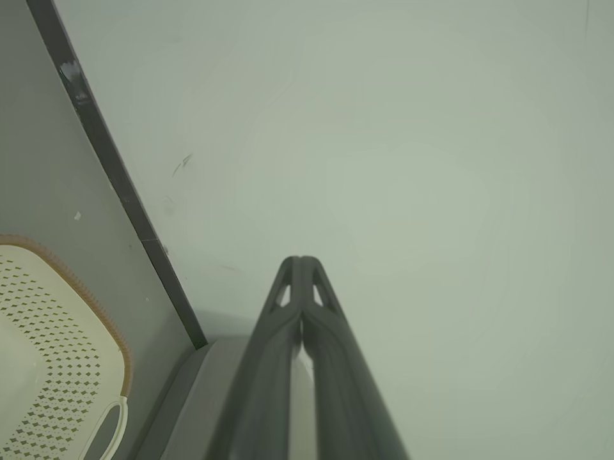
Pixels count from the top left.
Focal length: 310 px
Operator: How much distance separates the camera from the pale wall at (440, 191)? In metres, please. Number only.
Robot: 0.559
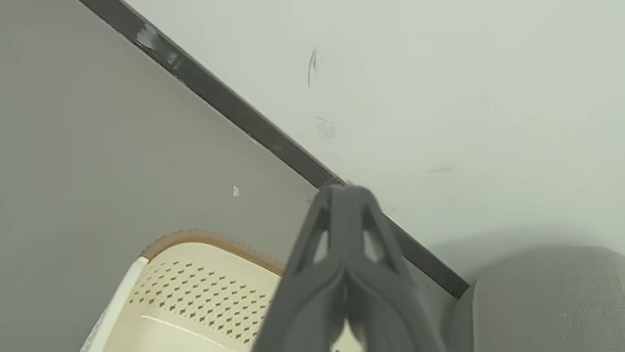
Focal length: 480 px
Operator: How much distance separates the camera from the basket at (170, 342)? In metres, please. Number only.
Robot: 0.533
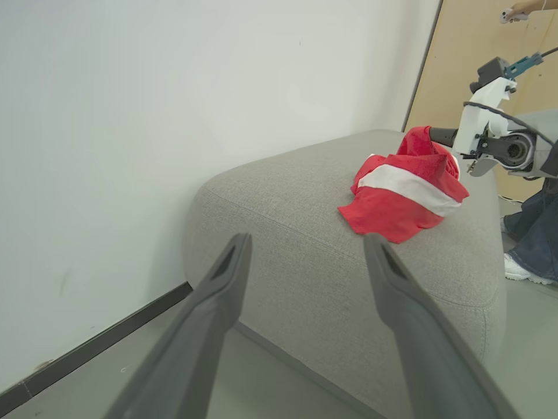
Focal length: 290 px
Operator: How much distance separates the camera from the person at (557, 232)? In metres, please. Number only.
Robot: 0.782
